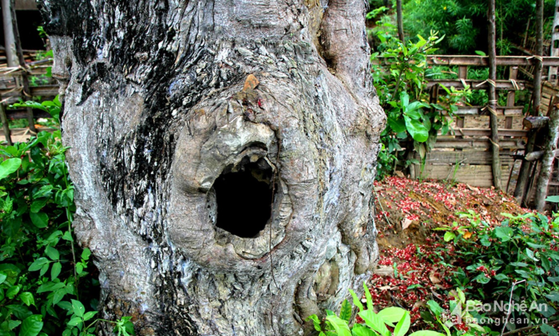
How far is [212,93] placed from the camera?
1635mm

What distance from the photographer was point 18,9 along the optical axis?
10086 millimetres

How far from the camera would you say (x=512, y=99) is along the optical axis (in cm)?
514

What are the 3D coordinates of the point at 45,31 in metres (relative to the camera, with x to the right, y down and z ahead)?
(-1.30, -0.76, 2.18)

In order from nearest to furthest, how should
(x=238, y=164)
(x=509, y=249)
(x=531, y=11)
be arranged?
(x=238, y=164)
(x=509, y=249)
(x=531, y=11)

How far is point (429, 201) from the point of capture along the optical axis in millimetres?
4023

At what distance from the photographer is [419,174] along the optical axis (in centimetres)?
472

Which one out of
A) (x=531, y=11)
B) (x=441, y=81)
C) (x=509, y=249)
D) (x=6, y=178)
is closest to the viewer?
(x=6, y=178)

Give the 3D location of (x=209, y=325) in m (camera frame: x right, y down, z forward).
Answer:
(-0.34, 0.77, 1.92)

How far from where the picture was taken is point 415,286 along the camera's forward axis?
9.39 feet

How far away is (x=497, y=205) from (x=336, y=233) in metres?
3.00

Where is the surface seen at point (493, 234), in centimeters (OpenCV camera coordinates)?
(158, 50, 292)

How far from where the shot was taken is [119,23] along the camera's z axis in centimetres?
185

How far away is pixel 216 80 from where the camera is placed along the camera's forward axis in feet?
5.55

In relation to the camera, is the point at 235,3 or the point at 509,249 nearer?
the point at 235,3

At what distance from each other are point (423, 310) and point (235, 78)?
2028 millimetres

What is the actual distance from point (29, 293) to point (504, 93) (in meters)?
8.00

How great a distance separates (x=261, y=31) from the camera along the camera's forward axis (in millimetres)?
1785

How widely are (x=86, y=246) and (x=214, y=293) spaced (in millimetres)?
752

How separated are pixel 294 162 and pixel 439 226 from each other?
99.1 inches

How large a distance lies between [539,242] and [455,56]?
9.00 feet

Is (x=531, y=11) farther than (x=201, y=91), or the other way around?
(x=531, y=11)
